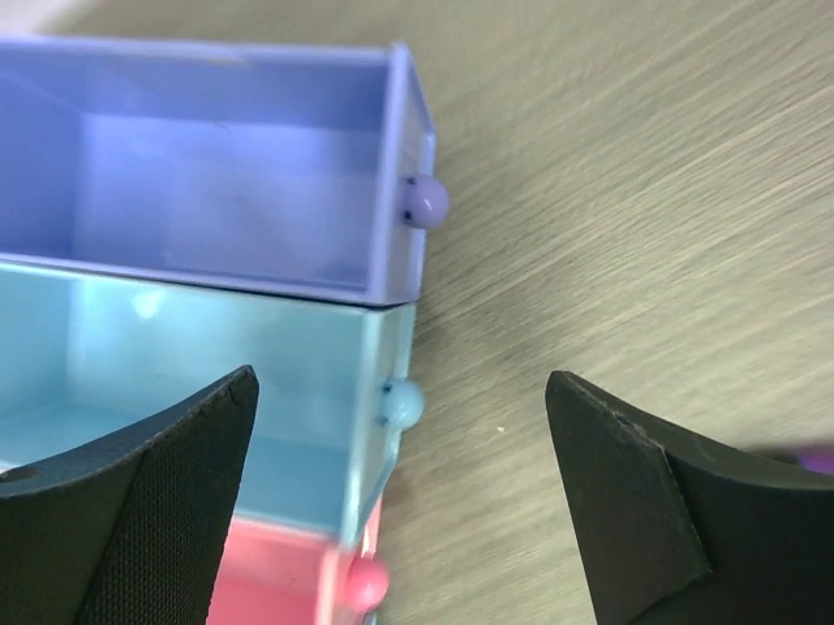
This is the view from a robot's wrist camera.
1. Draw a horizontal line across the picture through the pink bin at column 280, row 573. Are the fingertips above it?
Yes.
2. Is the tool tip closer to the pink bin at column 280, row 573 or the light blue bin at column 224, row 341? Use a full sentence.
The fingertips lie closer to one of the pink bin at column 280, row 573 and the light blue bin at column 224, row 341: the light blue bin.
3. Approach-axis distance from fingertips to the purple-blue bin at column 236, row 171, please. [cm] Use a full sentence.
Along where the gripper points, the separation between its tips and the purple-blue bin at column 236, row 171 is 12.7 cm.
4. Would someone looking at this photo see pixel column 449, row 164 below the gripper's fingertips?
No.
